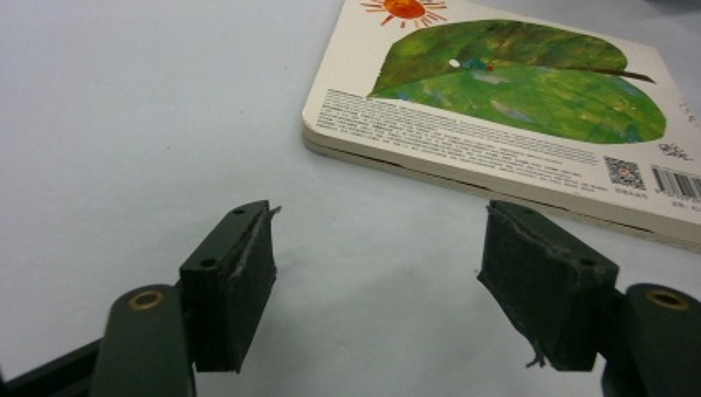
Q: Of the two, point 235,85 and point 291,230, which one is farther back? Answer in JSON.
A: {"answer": "point 235,85"}
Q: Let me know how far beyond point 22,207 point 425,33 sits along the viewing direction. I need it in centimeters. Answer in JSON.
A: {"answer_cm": 7.2}
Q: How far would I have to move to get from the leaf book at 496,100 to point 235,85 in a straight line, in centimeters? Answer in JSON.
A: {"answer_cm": 11.7}
